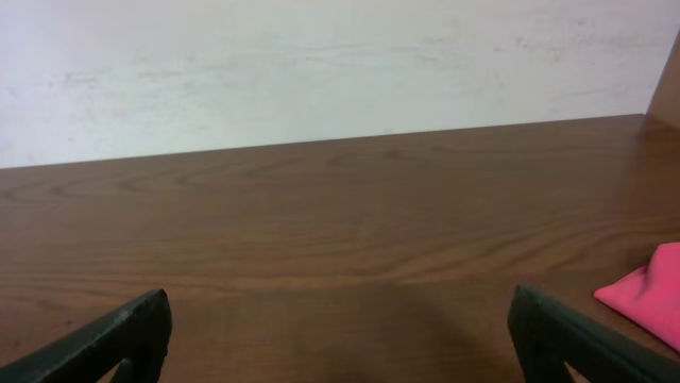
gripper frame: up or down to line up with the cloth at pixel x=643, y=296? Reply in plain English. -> In the tool frame, the vertical direction toward the cloth at pixel x=643, y=296 is down.
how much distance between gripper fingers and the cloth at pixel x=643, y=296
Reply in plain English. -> The cloth at pixel x=643, y=296 lies roughly 11.5 inches from the fingertips.
